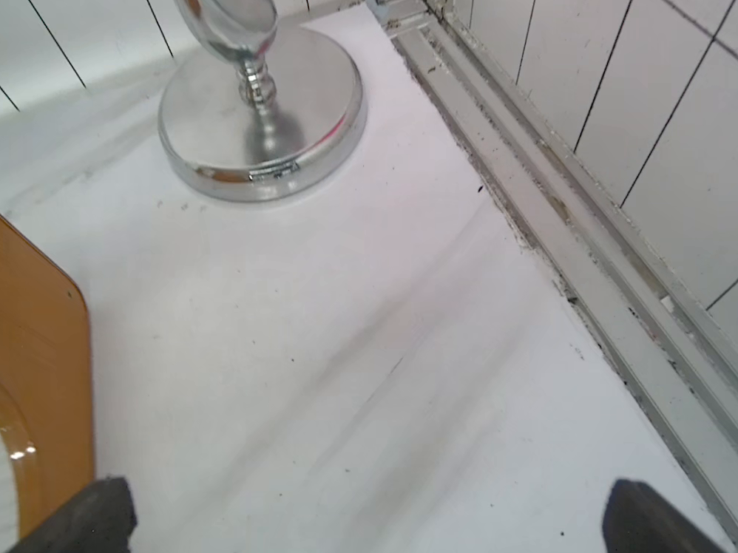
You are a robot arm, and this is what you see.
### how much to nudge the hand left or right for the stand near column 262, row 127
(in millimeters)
Left 77 millimeters.

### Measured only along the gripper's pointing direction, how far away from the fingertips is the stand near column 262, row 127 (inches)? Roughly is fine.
10 inches.

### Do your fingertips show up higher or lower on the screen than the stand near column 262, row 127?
Lower.

